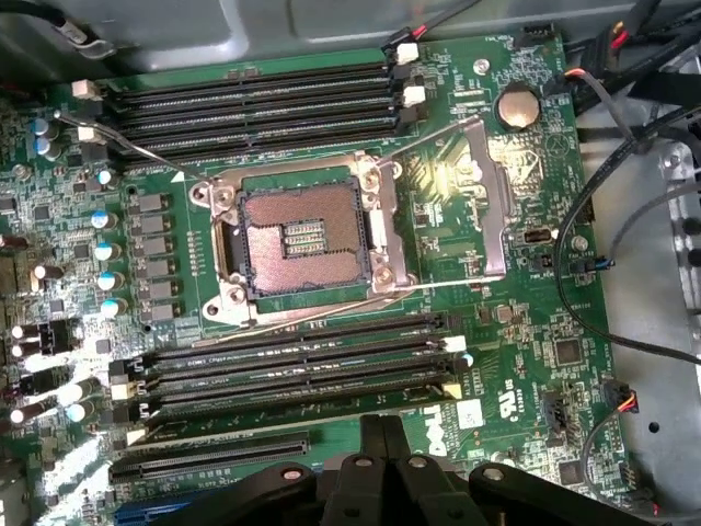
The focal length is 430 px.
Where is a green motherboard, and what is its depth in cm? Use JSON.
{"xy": [515, 318], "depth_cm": 21.0}
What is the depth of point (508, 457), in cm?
20.8
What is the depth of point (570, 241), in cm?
21.2
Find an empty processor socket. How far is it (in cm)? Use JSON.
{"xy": [302, 236], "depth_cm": 20.8}
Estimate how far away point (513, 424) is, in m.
0.21
